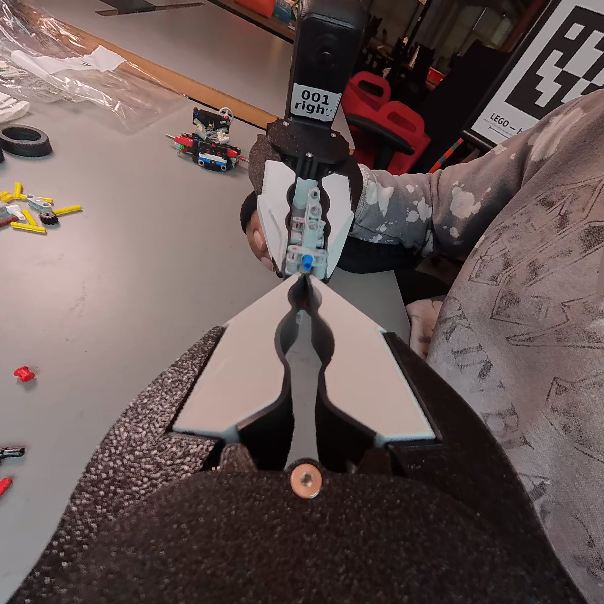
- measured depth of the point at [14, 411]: 167 mm
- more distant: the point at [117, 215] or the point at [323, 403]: the point at [117, 215]
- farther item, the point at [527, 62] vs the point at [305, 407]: the point at [527, 62]
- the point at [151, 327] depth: 231 mm
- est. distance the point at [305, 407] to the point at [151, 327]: 148 mm
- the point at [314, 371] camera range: 259 mm
